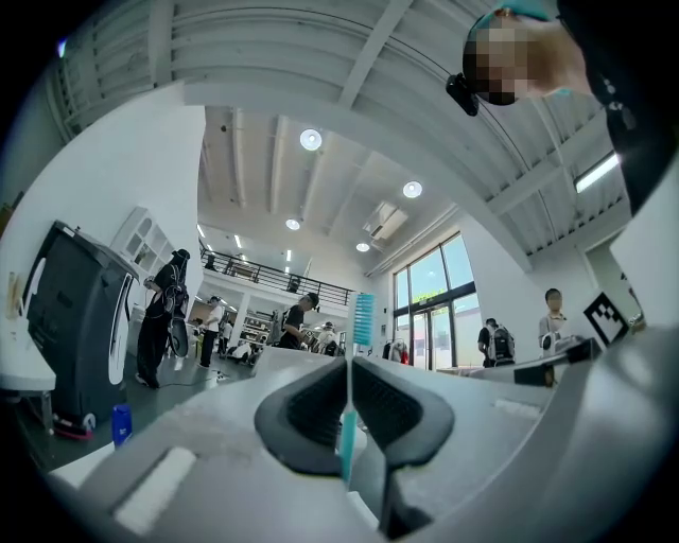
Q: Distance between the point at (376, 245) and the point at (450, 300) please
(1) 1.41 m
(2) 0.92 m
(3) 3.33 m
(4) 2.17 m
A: 3
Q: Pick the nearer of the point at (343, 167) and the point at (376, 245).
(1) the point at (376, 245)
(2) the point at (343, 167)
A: 2
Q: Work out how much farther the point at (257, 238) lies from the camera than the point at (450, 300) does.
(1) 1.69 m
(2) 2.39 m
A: 2
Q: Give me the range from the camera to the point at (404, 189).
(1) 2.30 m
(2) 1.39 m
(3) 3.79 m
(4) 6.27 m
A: 3
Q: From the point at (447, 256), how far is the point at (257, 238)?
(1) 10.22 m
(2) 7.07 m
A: 2
